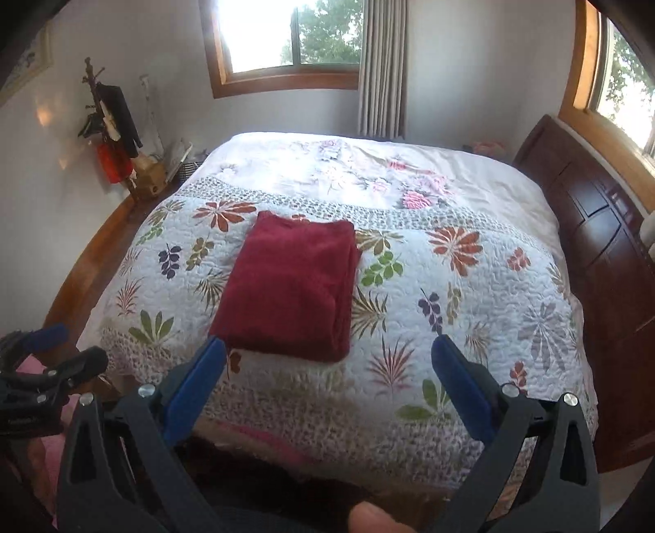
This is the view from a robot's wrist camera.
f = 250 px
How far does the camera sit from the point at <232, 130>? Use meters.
Around 2.00 m
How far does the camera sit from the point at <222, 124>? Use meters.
Around 1.95 m
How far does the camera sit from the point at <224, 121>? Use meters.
Around 1.93 m
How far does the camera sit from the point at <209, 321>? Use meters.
Around 0.45 m
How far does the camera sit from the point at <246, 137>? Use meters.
Around 1.42 m
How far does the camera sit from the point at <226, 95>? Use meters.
Around 1.73 m
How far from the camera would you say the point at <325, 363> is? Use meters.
Around 0.39 m
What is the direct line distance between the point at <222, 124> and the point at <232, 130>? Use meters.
Around 0.13 m
